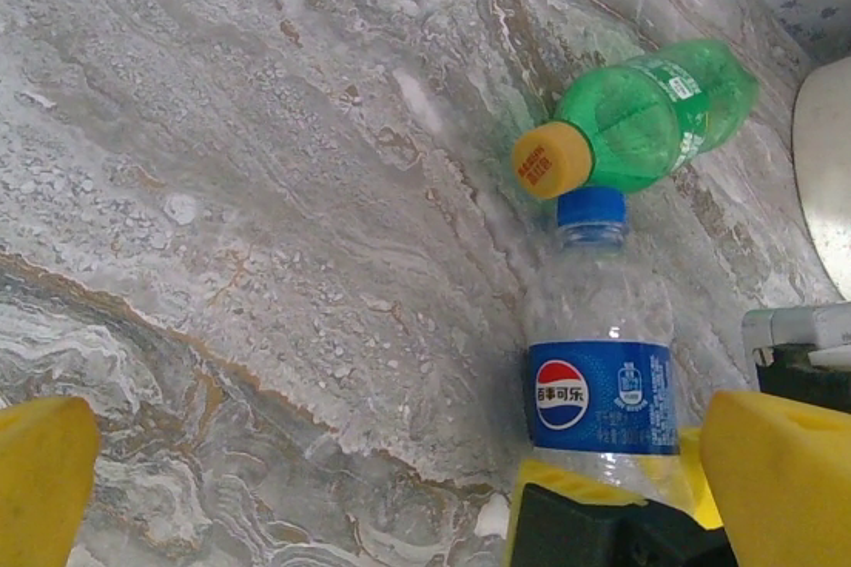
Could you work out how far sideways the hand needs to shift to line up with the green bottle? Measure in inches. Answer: Best guess: 4.1 in to the right.
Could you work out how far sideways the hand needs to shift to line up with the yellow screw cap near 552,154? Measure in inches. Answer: Best guess: 2.5 in to the right.
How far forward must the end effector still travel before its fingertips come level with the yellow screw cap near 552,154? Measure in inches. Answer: Approximately 6.4 in.
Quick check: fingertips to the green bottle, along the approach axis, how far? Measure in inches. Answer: The green bottle: 7.3 in.
